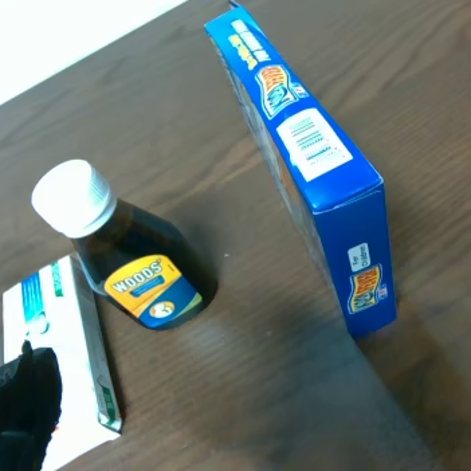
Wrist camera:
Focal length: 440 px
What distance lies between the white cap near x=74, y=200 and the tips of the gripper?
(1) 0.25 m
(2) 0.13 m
(2)
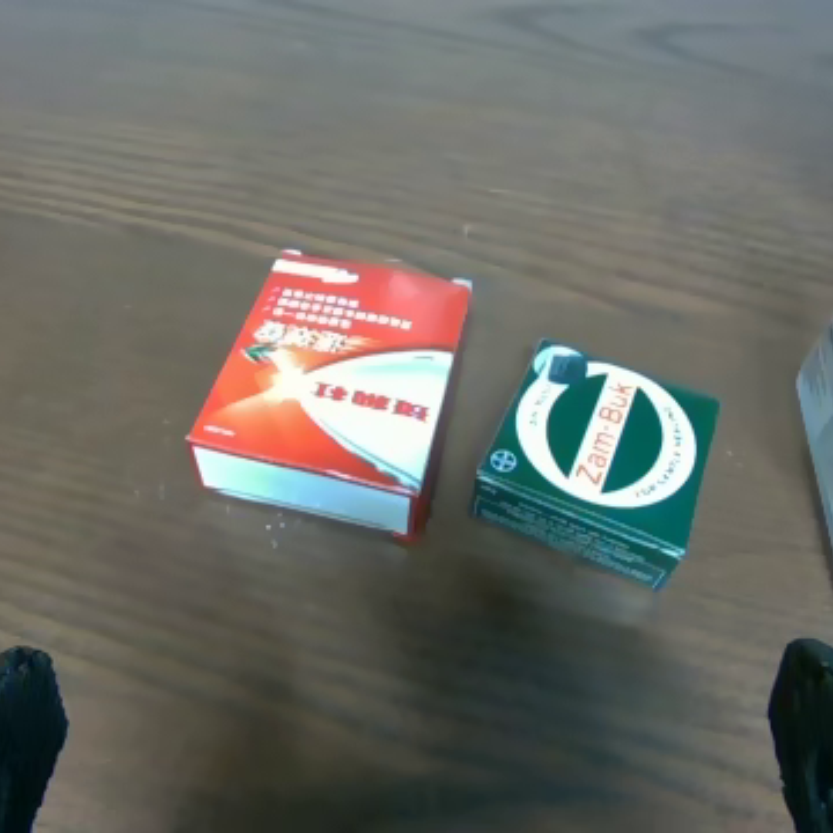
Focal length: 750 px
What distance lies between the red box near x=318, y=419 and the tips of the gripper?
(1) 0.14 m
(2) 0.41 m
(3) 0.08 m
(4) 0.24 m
(1)
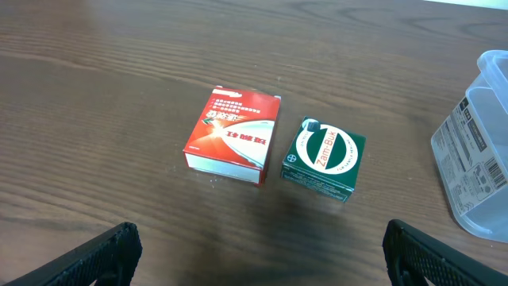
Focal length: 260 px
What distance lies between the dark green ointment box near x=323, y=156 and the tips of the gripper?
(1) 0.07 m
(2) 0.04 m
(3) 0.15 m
(3)
